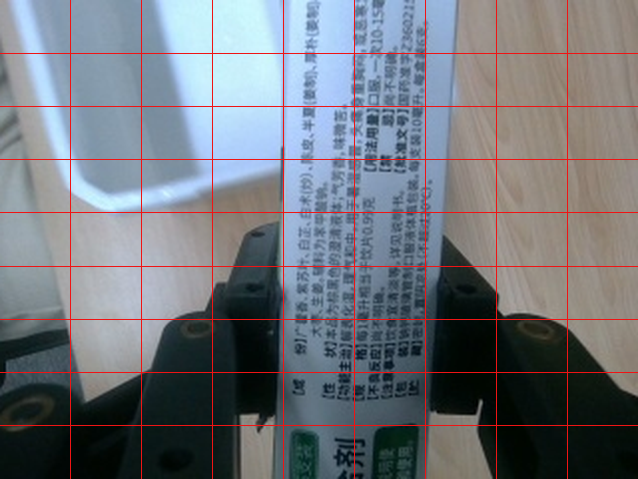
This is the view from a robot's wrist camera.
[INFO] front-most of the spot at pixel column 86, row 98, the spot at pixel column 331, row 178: The spot at pixel column 331, row 178
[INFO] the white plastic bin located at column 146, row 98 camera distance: 30.2 cm
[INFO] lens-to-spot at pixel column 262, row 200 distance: 31.7 cm
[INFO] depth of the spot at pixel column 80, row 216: 29.8 cm
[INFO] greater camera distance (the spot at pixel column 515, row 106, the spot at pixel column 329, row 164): The spot at pixel column 515, row 106
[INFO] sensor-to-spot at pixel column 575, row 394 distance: 6.0 cm
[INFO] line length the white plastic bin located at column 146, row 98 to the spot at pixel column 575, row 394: 31.3 cm
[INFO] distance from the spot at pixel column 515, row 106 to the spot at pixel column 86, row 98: 31.8 cm
